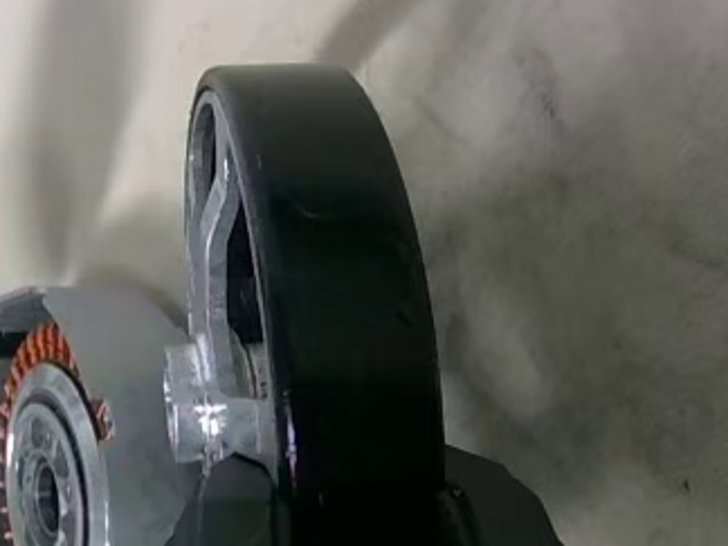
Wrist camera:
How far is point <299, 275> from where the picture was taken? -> 3.0 in
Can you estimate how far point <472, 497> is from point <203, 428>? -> 1.9 in
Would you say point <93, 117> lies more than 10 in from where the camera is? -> no
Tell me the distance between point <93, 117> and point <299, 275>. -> 6.2 in
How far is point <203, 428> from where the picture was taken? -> 4.5 in
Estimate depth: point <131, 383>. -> 6.2 in
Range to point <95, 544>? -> 5.9 in
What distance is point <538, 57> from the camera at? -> 4.6 in
